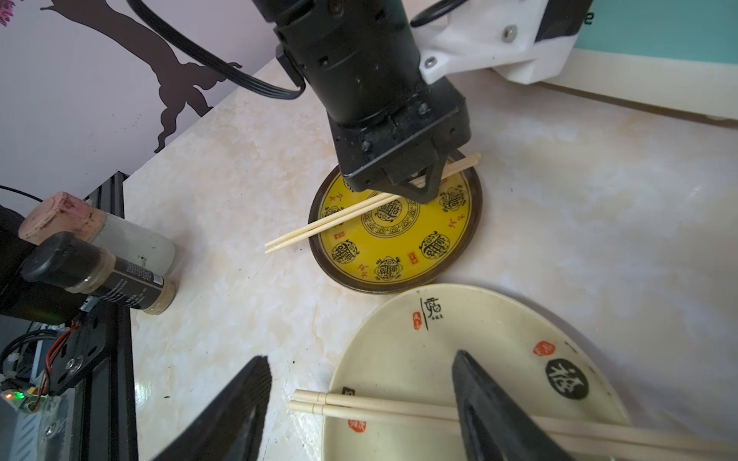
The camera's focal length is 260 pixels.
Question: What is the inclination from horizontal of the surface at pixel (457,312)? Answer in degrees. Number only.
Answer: 33

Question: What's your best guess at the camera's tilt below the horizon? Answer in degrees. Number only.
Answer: 53

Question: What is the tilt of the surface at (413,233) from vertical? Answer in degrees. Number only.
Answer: 88

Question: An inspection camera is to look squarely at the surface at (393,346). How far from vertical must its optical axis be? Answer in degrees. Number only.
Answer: 18

